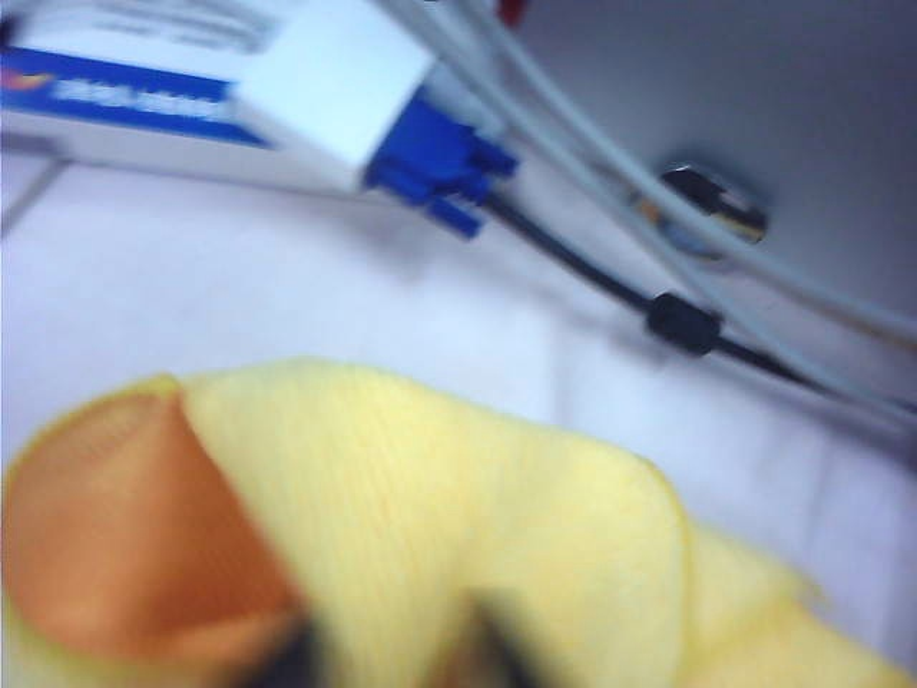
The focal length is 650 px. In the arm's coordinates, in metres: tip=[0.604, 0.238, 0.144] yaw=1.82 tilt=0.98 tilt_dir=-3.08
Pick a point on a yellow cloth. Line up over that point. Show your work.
Yellow cloth: at (174, 558)
Going straight down, the gripper lands at: (344, 606)
Gap right in the image ~ -0.039 m
Gap up in the image ~ 0.007 m
Image right, in the arm's axes = (cos(yaw), sin(yaw)) = (cos(1.82), sin(1.82)) = (-0.247, 0.969)
Image up, in the arm's axes = (-sin(yaw), cos(yaw)) = (-0.969, -0.247)
Move = gap right * image right + gap up * image up = -0.039 * (-0.247, 0.969) + 0.007 * (-0.969, -0.247) = (0.003, -0.040) m
Goal = tip + move = (0.604, 0.238) + (0.003, -0.040) = (0.607, 0.198) m
Length of the move = sqrt(0.003**2 + (-0.040)**2) = 0.040 m
Lined up already (within 0.02 m)? 0.040 >= 0.02, so no
